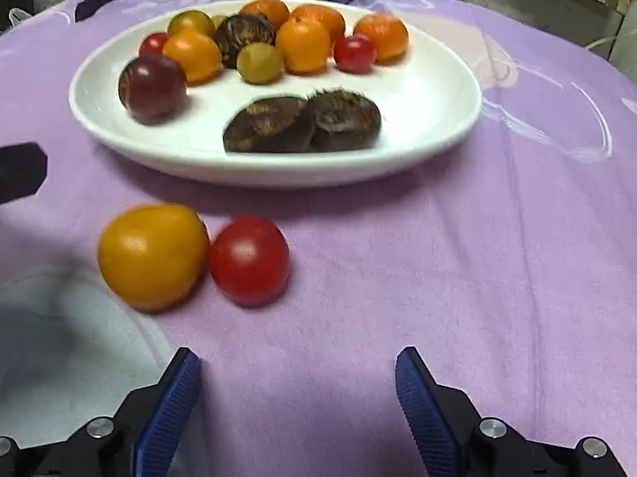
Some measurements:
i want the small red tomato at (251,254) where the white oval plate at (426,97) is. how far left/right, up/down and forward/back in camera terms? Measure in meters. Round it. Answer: right by 0.10 m, up by 0.11 m, forward by 0.10 m
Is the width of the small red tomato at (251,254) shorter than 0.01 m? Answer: no
